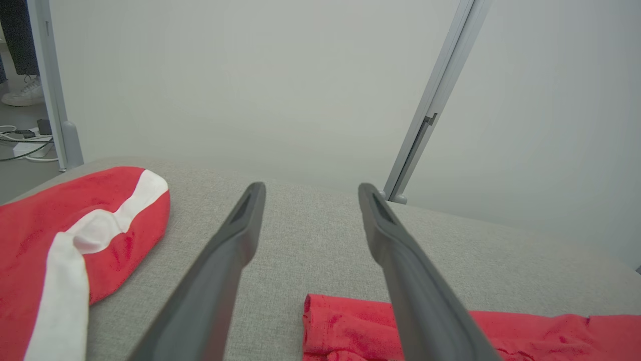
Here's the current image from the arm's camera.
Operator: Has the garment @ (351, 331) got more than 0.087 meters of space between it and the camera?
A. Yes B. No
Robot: A
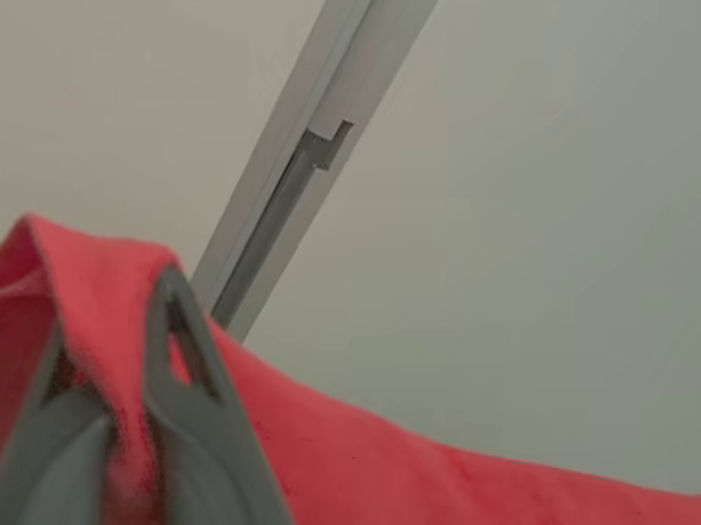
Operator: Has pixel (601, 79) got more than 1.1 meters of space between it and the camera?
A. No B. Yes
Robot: A
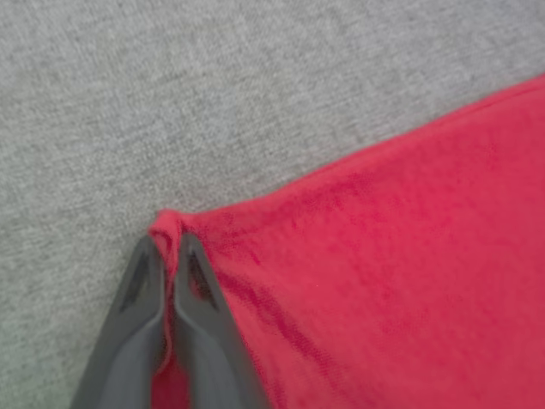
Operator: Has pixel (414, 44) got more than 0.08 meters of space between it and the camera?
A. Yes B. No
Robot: A
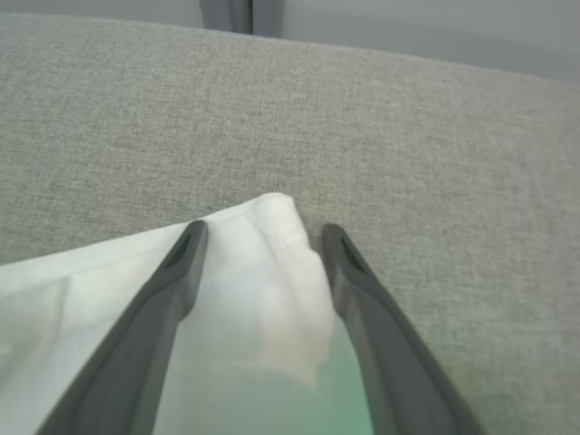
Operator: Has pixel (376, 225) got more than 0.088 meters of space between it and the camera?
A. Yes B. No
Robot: A
